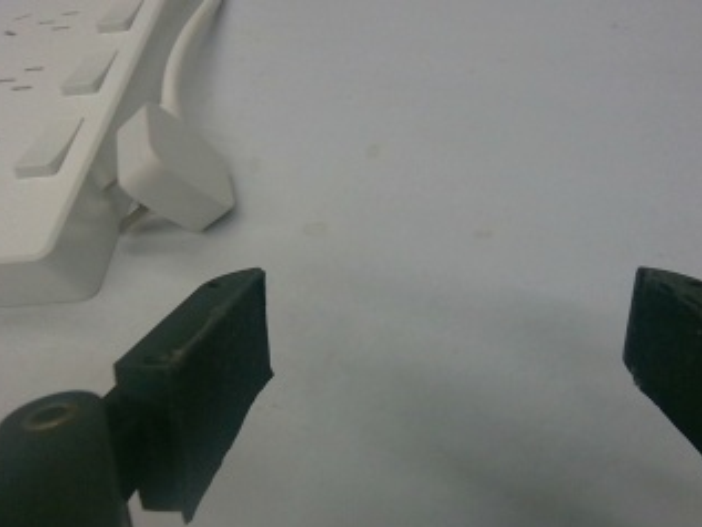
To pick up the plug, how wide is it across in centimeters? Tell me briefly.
Just about 4.3cm.
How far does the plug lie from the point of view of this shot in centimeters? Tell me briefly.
It's 15.1cm away.
